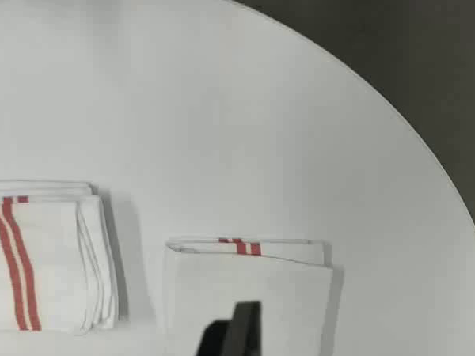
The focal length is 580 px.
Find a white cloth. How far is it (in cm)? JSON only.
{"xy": [17, 231], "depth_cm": 57.3}
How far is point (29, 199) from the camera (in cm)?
56.6
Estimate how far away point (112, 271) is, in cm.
59.1
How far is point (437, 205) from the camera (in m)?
0.604
